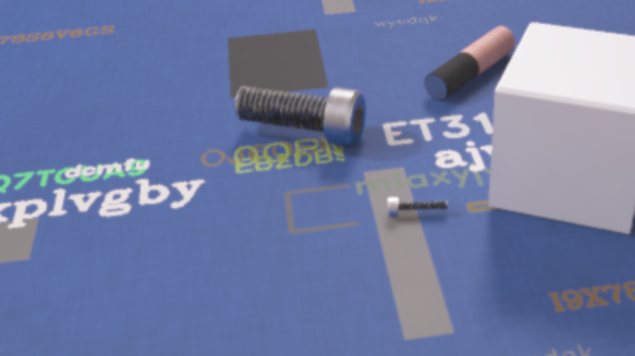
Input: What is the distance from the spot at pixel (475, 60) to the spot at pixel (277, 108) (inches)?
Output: 3.0 in
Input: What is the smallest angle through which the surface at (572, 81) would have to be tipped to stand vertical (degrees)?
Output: 90 degrees
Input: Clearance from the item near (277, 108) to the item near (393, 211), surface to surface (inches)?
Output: 1.2 in
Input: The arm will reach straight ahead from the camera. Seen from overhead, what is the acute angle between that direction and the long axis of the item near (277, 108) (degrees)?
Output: 66 degrees
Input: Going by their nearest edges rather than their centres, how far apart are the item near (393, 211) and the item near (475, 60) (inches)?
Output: 2.3 in
